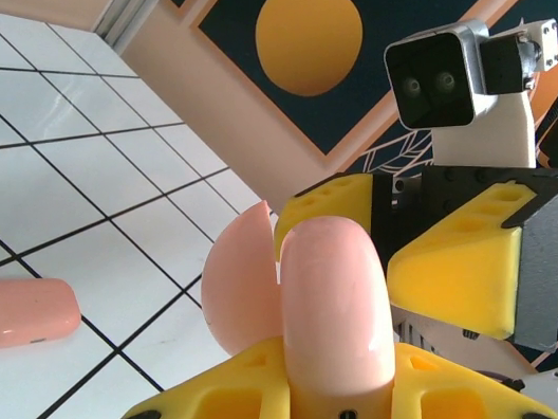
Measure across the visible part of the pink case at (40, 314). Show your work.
True size ≈ 4.2 cm
Endpoints: (40, 279), (40, 341)
Size in the image = 341 - 279 = 62 px
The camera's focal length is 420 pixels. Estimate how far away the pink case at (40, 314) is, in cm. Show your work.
Distance from the camera = focal length × true size / size in the image = 420 × 4.2 / 62 = 28.5 cm
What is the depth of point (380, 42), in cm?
66.5
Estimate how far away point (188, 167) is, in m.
0.58
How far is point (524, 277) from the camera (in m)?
0.12
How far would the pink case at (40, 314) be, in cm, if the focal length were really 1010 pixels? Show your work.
Distance from the camera = focal length × true size / size in the image = 1010 × 4.2 / 62 = 68.4 cm
